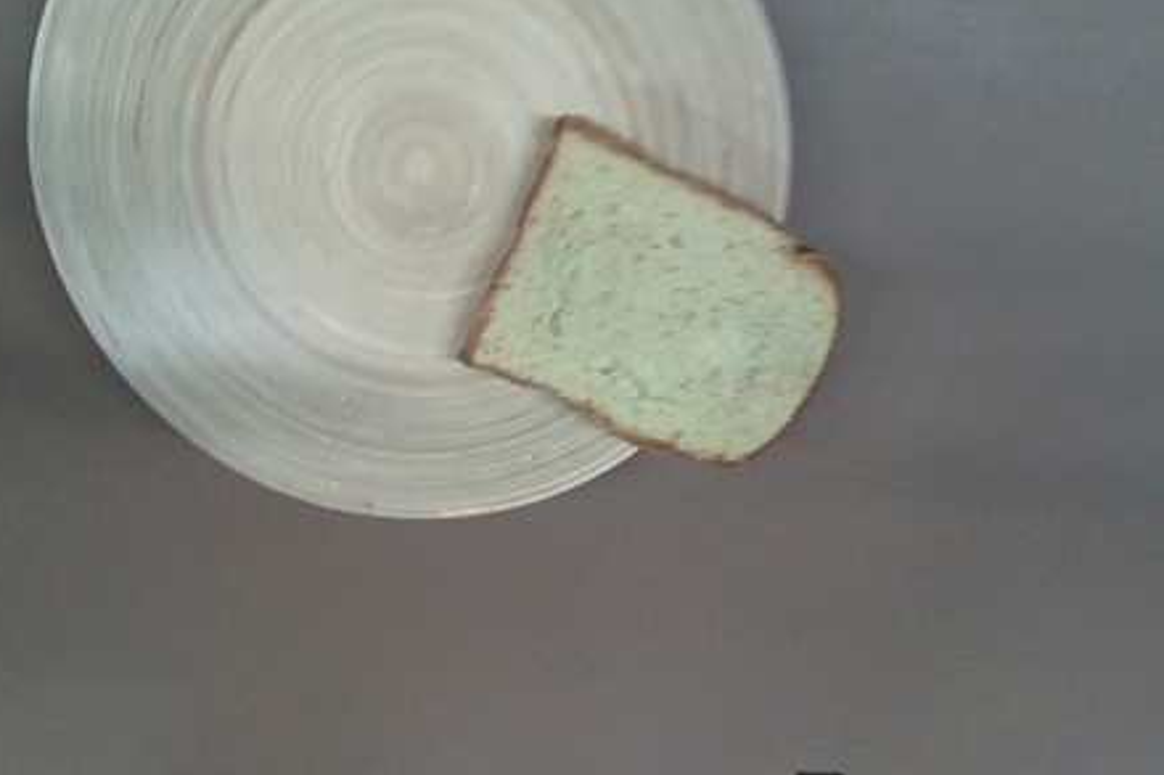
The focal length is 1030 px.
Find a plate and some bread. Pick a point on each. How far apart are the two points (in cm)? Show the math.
Plate: at (326, 19), depth ≈ 41.9 cm
Bread: at (649, 297), depth ≈ 43.2 cm
Difference in the image plane ≈ 17.4 cm
Depth difference = 43.2 - 41.9 = 1.3 cm
Straight-line distance = sqrt(difference in the image plane^2 + depth difference^2) = sqrt(17.4^2 + 1.3^2) = 17.4 cm
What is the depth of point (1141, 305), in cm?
51.0
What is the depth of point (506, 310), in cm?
44.6
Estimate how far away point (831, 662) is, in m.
0.569
